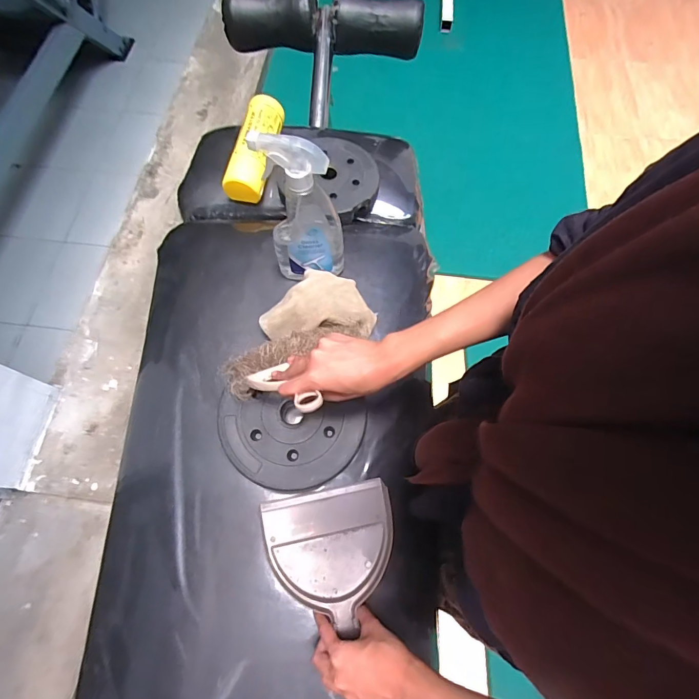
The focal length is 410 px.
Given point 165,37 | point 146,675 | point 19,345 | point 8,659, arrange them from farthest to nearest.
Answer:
point 165,37
point 19,345
point 8,659
point 146,675

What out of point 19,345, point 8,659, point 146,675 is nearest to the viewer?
point 146,675

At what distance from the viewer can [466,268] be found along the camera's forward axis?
1490mm

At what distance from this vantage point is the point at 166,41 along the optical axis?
168.8cm

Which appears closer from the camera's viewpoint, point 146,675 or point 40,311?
point 146,675

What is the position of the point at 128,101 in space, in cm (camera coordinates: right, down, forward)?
(-93.7, -105.2, 173.1)

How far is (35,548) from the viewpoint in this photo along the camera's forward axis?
1.05 m

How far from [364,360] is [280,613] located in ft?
1.06

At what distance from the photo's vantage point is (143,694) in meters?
0.47

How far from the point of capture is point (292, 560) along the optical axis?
19.71 inches

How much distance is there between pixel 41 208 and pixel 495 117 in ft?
6.16

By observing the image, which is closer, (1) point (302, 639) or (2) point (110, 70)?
(1) point (302, 639)

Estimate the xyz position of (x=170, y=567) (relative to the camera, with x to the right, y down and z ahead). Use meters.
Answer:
(-0.225, 0.274, 0.513)

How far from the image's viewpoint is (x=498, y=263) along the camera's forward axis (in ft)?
4.99

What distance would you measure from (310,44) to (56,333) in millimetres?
1288

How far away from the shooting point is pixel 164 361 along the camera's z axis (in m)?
0.60

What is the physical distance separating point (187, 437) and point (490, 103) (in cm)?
177.2

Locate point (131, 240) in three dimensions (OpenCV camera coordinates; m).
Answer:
(-0.703, -0.352, 1.321)

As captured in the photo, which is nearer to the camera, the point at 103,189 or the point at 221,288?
the point at 221,288

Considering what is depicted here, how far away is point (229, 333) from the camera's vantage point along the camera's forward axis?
1.927 ft

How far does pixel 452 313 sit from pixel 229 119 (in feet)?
4.89

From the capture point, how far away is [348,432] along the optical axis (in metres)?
0.52

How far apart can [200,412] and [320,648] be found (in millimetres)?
320
